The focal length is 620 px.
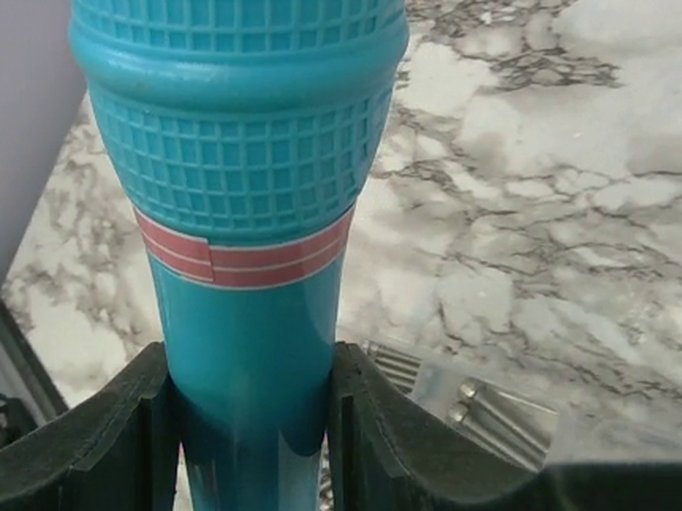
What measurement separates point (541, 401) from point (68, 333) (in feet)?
1.46

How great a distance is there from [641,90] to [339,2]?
0.27 metres

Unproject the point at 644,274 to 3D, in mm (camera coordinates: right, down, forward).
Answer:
(128, 8, 274)

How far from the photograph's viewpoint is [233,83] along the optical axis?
69 millimetres

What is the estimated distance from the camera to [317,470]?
5.43 inches

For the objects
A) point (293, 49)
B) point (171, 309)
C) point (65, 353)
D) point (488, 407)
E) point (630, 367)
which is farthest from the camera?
point (65, 353)

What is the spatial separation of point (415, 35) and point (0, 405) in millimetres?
540

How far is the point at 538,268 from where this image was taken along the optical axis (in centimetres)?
30.3

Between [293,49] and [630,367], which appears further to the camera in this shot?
[630,367]

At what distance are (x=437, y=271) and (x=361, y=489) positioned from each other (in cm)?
25.7

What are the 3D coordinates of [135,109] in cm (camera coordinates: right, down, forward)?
(-2.4, -1.7, 7.2)

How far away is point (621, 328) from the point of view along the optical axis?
27.4 centimetres

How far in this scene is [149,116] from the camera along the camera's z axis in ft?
0.24

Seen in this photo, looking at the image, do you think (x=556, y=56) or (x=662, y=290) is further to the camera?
(x=556, y=56)

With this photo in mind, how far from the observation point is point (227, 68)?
0.07 metres

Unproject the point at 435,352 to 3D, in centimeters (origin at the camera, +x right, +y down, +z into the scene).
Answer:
(4.8, 5.0, 32.3)

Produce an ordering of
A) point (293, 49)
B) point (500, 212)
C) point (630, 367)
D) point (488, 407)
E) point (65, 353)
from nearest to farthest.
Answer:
point (293, 49)
point (630, 367)
point (488, 407)
point (500, 212)
point (65, 353)

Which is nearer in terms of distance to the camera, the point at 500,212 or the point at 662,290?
the point at 662,290

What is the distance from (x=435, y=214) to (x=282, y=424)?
246 millimetres

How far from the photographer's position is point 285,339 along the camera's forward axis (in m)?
0.10

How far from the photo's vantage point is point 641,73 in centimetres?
29.8

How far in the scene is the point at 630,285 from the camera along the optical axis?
0.28 metres
